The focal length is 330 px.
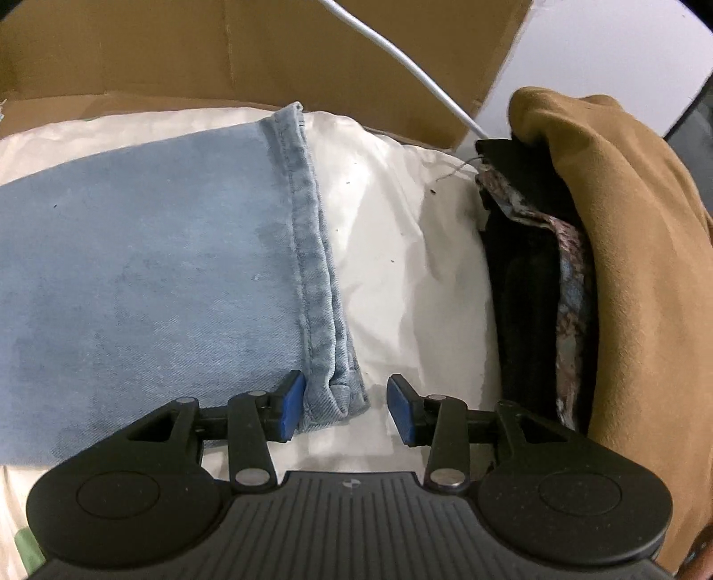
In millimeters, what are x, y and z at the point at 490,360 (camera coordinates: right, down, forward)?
(77, 31, 181)

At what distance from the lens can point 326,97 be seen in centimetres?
25.6

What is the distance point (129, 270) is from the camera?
17.4 cm

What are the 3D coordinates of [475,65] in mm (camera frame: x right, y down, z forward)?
(91, -188, 196)

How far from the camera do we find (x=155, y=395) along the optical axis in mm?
147

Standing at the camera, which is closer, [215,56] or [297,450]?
[297,450]

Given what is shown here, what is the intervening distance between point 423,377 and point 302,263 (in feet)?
0.307

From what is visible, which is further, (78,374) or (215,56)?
(215,56)

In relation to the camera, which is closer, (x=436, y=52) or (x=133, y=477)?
(x=133, y=477)

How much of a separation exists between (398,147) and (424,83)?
0.195 feet

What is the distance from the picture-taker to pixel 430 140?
0.271m

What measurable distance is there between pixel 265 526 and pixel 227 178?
0.718ft

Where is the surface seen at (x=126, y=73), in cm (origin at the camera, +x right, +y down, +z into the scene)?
(-27.3, -27.3, 24.1)

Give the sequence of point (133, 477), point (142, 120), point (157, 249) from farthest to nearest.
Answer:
1. point (142, 120)
2. point (157, 249)
3. point (133, 477)

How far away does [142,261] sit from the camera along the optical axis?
0.584 feet

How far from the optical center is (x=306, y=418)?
150mm

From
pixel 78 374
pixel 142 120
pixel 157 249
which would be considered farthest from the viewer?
pixel 142 120

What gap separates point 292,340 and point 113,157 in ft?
0.798

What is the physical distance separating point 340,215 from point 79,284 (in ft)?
0.618

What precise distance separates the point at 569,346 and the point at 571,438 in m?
0.055

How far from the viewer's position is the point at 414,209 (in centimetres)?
22.7

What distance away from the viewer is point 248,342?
165 mm

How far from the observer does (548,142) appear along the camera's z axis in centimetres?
13.5
